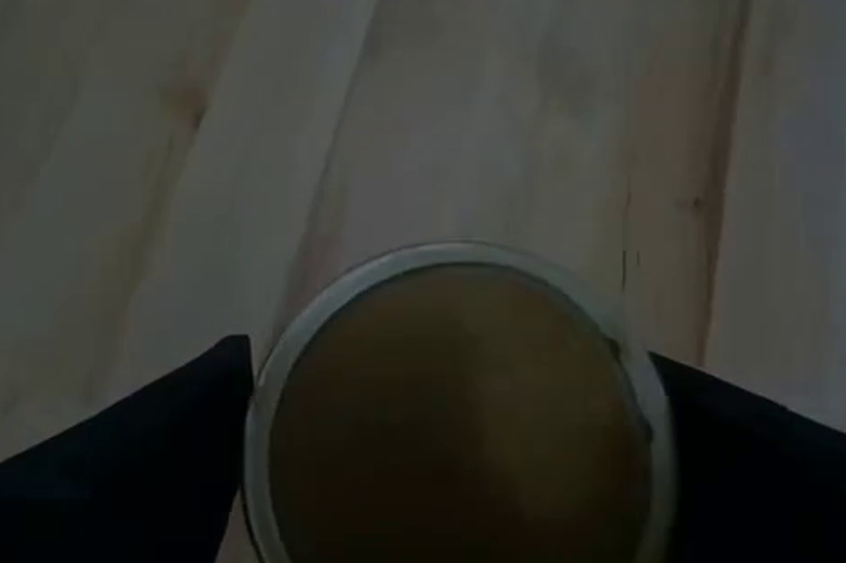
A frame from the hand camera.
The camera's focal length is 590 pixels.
If I'm looking through this camera, how far away is the tan-topped round jar? Answer in a sentence.

I'd estimate 81 millimeters.

